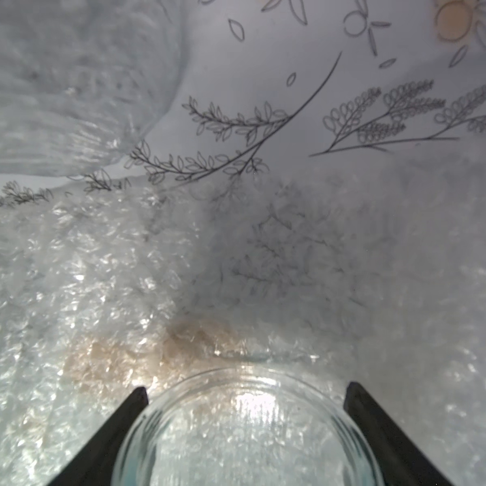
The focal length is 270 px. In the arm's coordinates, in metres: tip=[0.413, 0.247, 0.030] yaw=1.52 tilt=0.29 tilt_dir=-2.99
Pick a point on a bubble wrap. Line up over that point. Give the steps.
Bubble wrap: pixel (430, 274)
Going straight down, the gripper lands at: (247, 378)
Gap right in the picture: about 0.065 m
Gap up in the picture: about 0.041 m
Picture right, in the arm's axes = (cos(yaw), sin(yaw)) = (cos(1.52), sin(1.52)) = (0.051, 0.999)
Picture up, in the arm's axes = (-sin(yaw), cos(yaw)) = (-0.999, 0.051)
Move = gap right * picture right + gap up * picture up = 0.065 * (0.051, 0.999) + 0.041 * (-0.999, 0.051) = (-0.038, 0.067) m
Goal = tip + move = (0.413, 0.247) + (-0.038, 0.067) = (0.375, 0.314) m
Length of the move = sqrt((-0.038)^2 + 0.067^2) = 0.077 m
Lined up before the move (within 0.02 m)? 0.077 >= 0.02, so no
